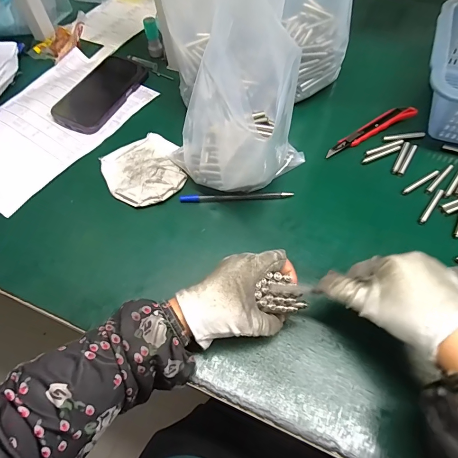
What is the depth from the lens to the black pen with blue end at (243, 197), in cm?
42.8
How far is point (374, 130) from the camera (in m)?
0.47
